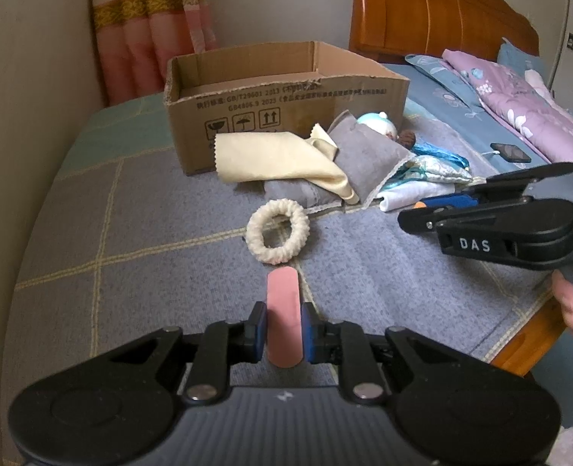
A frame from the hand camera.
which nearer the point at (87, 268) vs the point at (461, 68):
The point at (87, 268).
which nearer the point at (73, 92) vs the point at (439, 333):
The point at (439, 333).
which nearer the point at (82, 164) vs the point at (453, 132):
The point at (82, 164).
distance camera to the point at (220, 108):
22.0 cm.
